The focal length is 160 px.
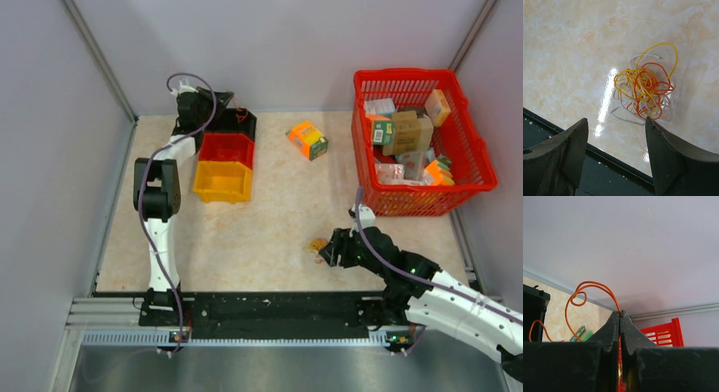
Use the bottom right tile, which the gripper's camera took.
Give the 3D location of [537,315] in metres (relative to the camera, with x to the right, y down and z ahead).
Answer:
(-0.129, 0.033, 0.245)

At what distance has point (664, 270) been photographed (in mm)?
369

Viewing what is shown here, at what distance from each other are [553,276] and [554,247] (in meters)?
0.105

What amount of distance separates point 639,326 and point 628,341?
83.4 cm

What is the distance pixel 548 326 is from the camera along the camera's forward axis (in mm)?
313

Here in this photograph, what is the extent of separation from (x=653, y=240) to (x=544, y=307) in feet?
0.663

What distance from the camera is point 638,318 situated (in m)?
0.886

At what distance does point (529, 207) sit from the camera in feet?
0.570

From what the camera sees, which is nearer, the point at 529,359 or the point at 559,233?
the point at 529,359

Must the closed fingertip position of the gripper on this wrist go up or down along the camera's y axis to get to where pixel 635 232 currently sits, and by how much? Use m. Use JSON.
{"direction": "up", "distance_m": 0.108}

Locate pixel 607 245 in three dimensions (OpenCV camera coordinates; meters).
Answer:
(-0.022, -0.078, 0.254)

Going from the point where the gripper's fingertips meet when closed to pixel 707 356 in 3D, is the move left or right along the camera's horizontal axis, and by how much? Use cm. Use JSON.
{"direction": "right", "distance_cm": 1.8}

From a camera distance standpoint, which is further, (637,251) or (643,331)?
(643,331)

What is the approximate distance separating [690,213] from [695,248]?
9.5 centimetres

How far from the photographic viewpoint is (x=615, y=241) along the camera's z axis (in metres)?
0.247

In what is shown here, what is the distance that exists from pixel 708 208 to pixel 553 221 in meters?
0.195

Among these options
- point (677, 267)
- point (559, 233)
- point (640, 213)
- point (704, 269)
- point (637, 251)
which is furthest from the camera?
point (704, 269)

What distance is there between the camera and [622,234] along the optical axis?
234mm

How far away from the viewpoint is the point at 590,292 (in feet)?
1.522

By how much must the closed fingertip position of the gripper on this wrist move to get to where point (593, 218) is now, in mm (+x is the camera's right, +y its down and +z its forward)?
(-34, -114, 49)

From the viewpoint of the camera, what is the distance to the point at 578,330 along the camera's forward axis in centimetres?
39.8

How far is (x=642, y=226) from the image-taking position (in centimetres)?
22.1

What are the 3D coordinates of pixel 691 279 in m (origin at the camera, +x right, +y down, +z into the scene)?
(0.195, -0.040, 0.442)

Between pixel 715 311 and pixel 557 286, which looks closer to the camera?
pixel 557 286

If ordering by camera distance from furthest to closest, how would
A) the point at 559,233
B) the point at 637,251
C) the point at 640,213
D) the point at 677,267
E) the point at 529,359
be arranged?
1. the point at 677,267
2. the point at 637,251
3. the point at 559,233
4. the point at 640,213
5. the point at 529,359

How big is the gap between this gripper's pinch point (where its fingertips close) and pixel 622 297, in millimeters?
402

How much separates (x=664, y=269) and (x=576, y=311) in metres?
0.240
